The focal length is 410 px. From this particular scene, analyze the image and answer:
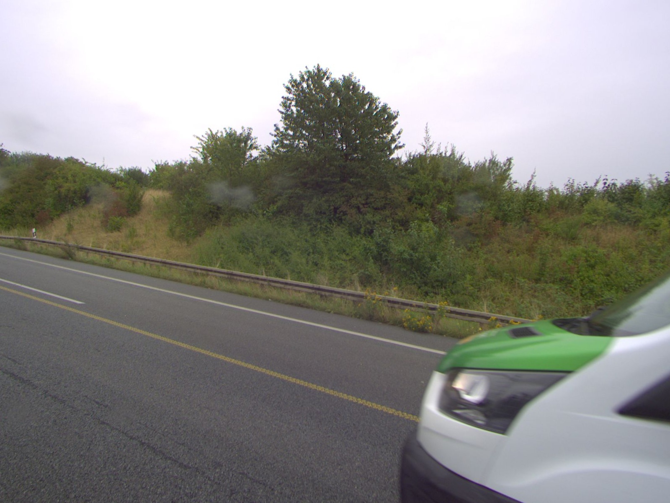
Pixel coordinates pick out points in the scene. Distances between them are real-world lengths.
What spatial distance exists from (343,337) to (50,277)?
9.63 m

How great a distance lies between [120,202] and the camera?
99.9 ft

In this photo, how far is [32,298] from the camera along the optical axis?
8280 millimetres

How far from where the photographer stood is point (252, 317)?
9.88 m

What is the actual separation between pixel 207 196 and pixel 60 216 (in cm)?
1735

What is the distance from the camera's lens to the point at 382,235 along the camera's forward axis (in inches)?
723

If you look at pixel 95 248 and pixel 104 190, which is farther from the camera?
pixel 104 190

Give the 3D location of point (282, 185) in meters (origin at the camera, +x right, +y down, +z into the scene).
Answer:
(-3.13, -3.78, 24.54)

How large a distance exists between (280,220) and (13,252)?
13.7 meters

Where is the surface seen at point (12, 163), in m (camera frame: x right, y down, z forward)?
(-35.27, -9.24, 43.44)

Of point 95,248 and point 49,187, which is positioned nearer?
point 95,248

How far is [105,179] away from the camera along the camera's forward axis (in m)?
37.1

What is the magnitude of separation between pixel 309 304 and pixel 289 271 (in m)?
3.22

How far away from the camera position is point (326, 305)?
13.5 meters

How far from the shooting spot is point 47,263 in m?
16.4

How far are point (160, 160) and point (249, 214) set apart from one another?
2669cm

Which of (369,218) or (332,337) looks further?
(369,218)

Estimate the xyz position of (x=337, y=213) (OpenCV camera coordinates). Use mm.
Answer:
(116, -1997, 22814)

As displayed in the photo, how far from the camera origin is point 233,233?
70.7ft

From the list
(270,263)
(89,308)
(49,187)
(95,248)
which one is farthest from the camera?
(49,187)

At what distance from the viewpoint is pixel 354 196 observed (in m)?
21.1

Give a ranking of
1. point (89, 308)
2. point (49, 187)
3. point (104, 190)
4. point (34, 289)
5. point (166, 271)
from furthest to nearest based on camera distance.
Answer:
point (104, 190) → point (49, 187) → point (166, 271) → point (34, 289) → point (89, 308)

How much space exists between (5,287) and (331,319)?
26.3 feet
